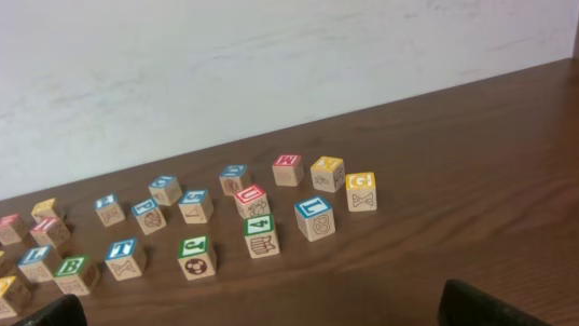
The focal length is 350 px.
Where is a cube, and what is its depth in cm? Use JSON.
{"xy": [260, 226], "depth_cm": 35.0}
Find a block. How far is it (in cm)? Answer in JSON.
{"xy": [313, 209], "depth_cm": 35.0}
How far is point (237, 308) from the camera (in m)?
0.308
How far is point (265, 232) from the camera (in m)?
0.341
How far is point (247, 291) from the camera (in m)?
0.321
